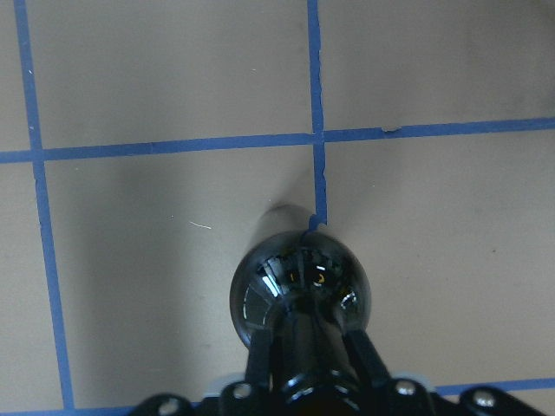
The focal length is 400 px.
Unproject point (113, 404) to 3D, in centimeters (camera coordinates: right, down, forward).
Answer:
(-15.7, 18.4, 37.0)

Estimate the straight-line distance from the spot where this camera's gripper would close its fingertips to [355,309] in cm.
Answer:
4.5

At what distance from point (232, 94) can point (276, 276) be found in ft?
0.655

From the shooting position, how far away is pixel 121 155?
0.344 metres

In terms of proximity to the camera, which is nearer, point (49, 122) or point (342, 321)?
point (342, 321)

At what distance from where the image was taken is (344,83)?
0.339 m

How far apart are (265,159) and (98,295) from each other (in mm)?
193

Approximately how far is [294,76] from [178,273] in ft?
0.652

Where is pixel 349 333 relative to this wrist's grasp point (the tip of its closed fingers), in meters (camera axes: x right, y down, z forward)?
(0.014, -0.012, -0.010)

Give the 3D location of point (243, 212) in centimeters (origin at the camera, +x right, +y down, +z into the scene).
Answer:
(-3.5, 0.6, 35.0)

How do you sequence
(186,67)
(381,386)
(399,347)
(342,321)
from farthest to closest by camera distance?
1. (399,347)
2. (186,67)
3. (342,321)
4. (381,386)

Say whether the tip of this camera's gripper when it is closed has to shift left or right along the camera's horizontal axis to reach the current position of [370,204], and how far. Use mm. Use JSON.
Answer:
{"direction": "right", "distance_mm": 66}

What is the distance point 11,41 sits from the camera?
332 mm

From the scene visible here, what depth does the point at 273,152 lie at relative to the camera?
34.5 centimetres

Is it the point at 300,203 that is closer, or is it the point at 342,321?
the point at 342,321

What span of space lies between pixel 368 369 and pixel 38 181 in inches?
13.13

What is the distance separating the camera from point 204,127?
342 millimetres

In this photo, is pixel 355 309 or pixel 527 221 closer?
pixel 355 309

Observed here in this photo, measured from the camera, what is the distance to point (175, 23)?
1.089ft

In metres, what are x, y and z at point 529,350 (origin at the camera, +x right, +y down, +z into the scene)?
(0.228, 0.134, 0.368)

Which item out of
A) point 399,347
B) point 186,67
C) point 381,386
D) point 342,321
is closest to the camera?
point 381,386

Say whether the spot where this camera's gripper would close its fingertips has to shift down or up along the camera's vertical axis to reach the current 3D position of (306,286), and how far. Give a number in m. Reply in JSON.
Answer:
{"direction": "up", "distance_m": 0.023}

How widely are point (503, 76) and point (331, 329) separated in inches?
11.68

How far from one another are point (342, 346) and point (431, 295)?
0.810ft

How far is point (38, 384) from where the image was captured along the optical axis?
367mm

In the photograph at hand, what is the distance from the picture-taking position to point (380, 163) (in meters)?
0.347

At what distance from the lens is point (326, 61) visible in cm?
33.6
